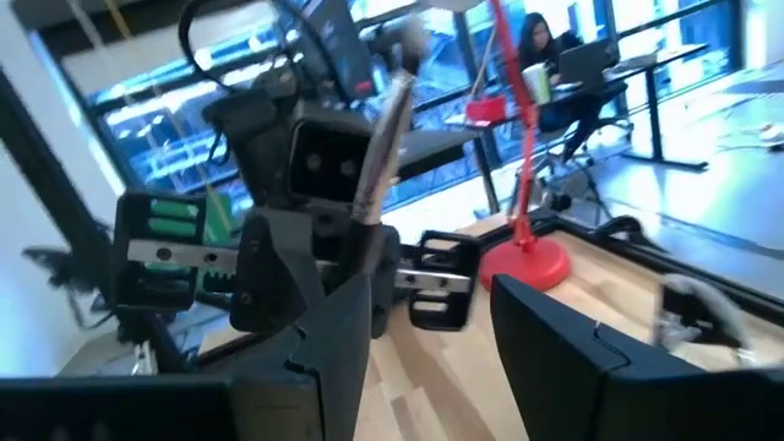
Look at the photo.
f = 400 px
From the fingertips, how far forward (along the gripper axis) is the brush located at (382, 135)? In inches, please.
3.2 in.

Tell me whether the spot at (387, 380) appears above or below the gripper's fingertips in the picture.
Below.

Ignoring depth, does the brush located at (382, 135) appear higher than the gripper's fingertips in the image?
Yes.

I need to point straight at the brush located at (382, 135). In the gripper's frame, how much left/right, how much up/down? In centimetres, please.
1.7 cm left; 2.9 cm up.

